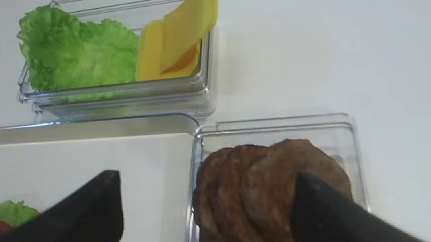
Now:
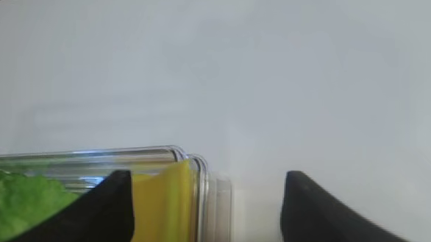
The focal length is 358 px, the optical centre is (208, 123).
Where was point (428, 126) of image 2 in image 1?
out of view
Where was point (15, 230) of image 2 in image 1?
[87, 48]
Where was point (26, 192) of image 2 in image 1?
[94, 30]
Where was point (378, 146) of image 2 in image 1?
[290, 5]
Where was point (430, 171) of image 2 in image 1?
[311, 11]
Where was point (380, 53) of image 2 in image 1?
out of view
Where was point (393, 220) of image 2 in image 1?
[296, 29]
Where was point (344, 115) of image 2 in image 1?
out of view
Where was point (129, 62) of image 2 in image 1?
out of view
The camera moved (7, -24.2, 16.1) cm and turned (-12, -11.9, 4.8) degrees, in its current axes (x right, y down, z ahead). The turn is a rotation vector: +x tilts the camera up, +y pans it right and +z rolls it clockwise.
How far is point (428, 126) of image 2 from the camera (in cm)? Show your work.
Match in image 1: out of view, so can't triangulate
Depth by eye ≈ 18.5 cm
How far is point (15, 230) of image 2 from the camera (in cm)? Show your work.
Match in image 1: (87, 48)
Lens distortion: small
Without the rotation = (87, 48) rotated by (12, 11.9, -4.8) degrees = (152, -21)
Disparity in y = -21 - 230 = -251 px
Pixels from centre = -21 - 123 = -144 px
Depth = (focal length * move down - pixels from centre * move ahead) / disparity = (358 * (-24.2) - (-144) * 16.1) / (-251) = (-8663.6 - (-2318.4)) / (-251) = -6345.2 / (-251) = 25.3 cm
